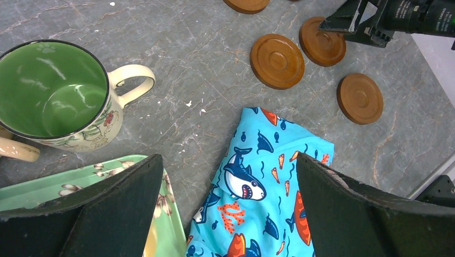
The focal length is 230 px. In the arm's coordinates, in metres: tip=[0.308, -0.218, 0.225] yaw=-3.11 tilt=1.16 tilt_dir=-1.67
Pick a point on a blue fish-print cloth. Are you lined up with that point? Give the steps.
Blue fish-print cloth: pixel (248, 222)
Going straight down, the gripper lands at: (189, 177)
Error right in the image ≈ 0.083 m
Error up in the image ≈ -0.065 m
Image right, in the arm's axes = (cos(yaw), sin(yaw)) = (cos(-3.11), sin(-3.11)) = (-1.000, -0.032)
Image up, in the arm's axes = (-sin(yaw), cos(yaw)) = (0.032, -1.000)
Move = error right × image right + error up × image up = 0.083 × (-1.000, -0.032) + (-0.065) × (0.032, -1.000) = (-0.085, 0.062) m
New position = tip + move = (0.308, -0.218) + (-0.085, 0.062) = (0.223, -0.156) m
Length of the move = √((-0.085)² + 0.062²) = 0.105 m
Lined up (within 0.02 m)? 0.105 ≥ 0.02, so no
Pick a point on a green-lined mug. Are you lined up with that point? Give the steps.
Green-lined mug: pixel (62, 105)
Going straight down, the gripper lands at: (189, 177)
Error right in the image ≈ -0.175 m
Error up in the image ≈ 0.092 m
Image right, in the arm's axes = (cos(yaw), sin(yaw)) = (cos(-3.11), sin(-3.11)) = (-1.000, -0.032)
Image up, in the arm's axes = (-sin(yaw), cos(yaw)) = (0.032, -1.000)
Move = error right × image right + error up × image up = -0.175 × (-1.000, -0.032) + 0.092 × (0.032, -1.000) = (0.178, -0.086) m
New position = tip + move = (0.308, -0.218) + (0.178, -0.086) = (0.486, -0.304) m
Length of the move = √(0.178² + (-0.086)²) = 0.198 m
Lined up (within 0.02 m)? 0.198 ≥ 0.02, so no
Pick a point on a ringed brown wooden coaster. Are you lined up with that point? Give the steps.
Ringed brown wooden coaster: pixel (359, 96)
Going straight down, the gripper lands at: (189, 177)
Error right in the image ≈ 0.339 m
Error up in the image ≈ 0.165 m
Image right, in the arm's axes = (cos(yaw), sin(yaw)) = (cos(-3.11), sin(-3.11)) = (-1.000, -0.032)
Image up, in the arm's axes = (-sin(yaw), cos(yaw)) = (0.032, -1.000)
Move = error right × image right + error up × image up = 0.339 × (-1.000, -0.032) + 0.165 × (0.032, -1.000) = (-0.334, -0.176) m
New position = tip + move = (0.308, -0.218) + (-0.334, -0.176) = (-0.026, -0.394) m
Length of the move = √((-0.334)² + (-0.176)²) = 0.378 m
Lined up (within 0.02 m)? 0.378 ≥ 0.02, so no
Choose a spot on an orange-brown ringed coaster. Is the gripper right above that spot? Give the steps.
Orange-brown ringed coaster: pixel (277, 62)
Going straight down, the gripper lands at: (189, 177)
Error right in the image ≈ 0.153 m
Error up in the image ≈ 0.210 m
Image right, in the arm's axes = (cos(yaw), sin(yaw)) = (cos(-3.11), sin(-3.11)) = (-1.000, -0.032)
Image up, in the arm's axes = (-sin(yaw), cos(yaw)) = (0.032, -1.000)
Move = error right × image right + error up × image up = 0.153 × (-1.000, -0.032) + 0.210 × (0.032, -1.000) = (-0.146, -0.215) m
New position = tip + move = (0.308, -0.218) + (-0.146, -0.215) = (0.162, -0.433) m
Length of the move = √((-0.146)² + (-0.215)²) = 0.260 m
Lined up (within 0.02 m)? 0.260 ≥ 0.02, so no
